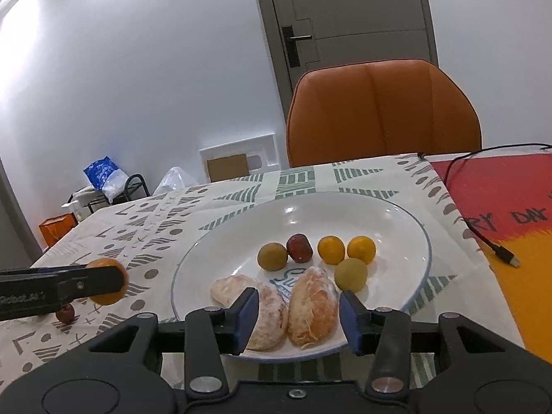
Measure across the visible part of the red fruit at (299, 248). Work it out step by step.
Actual size ≈ 2.6 cm
Opposite edges: (293, 235), (305, 262)
Size in the image = √((305 - 293)² + (262 - 235)²) = 30 px
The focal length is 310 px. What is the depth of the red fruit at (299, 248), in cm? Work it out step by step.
Distance = focal length × actual size / size in the image = 310 × 2.6 / 30 = 26.9 cm
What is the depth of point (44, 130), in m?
1.713
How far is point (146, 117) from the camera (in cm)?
167.0
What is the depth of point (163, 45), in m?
1.454
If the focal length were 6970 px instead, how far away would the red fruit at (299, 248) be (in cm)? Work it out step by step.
Distance = focal length × actual size / size in the image = 6970 × 2.6 / 30 = 604.1 cm
